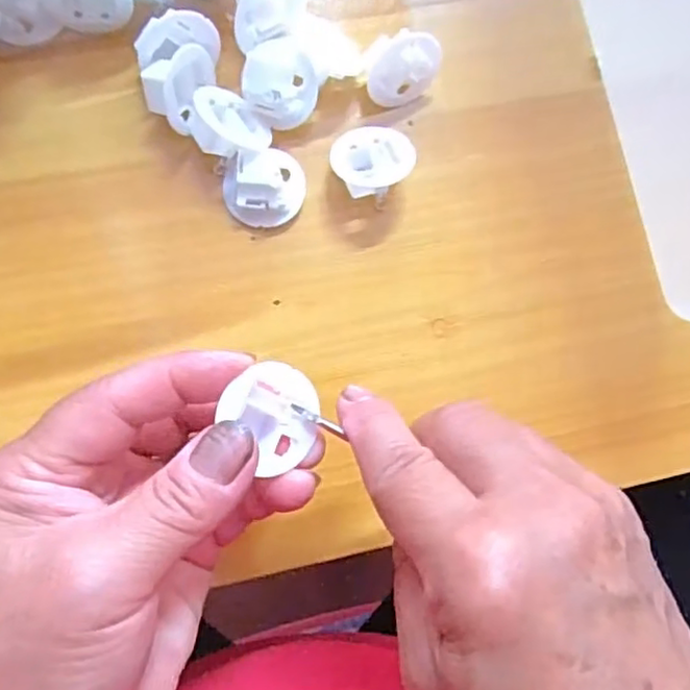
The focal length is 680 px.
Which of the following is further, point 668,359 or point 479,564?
point 668,359

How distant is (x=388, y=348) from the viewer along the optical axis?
0.285 metres

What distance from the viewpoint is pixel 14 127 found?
0.889 ft

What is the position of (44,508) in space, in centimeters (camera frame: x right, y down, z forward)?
(-8.0, 4.3, 18.0)

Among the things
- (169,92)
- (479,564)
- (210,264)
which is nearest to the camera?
(479,564)

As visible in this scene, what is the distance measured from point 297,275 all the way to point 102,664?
0.162m

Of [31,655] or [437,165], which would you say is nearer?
[31,655]

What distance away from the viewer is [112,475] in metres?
0.201

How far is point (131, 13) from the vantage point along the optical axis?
10.40 inches

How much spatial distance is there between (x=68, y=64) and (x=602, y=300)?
0.243 metres

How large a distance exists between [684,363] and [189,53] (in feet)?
0.797

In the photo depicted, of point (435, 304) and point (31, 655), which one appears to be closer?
point (31, 655)

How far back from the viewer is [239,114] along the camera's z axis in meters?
0.274

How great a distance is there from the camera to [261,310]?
0.277m

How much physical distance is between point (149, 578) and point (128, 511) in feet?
0.059

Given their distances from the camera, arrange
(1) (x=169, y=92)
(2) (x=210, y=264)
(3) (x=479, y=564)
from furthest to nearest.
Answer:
(2) (x=210, y=264)
(1) (x=169, y=92)
(3) (x=479, y=564)

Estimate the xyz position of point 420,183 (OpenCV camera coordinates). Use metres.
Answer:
(0.032, -0.068, 0.289)

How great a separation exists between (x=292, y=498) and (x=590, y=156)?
0.198 m

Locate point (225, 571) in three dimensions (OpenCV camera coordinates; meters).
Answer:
(-0.045, 0.086, 0.258)

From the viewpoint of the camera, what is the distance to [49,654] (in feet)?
0.526

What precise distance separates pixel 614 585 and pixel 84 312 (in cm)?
21.2

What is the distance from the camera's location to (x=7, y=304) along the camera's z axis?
27.2cm

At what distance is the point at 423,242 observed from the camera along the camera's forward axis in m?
0.287
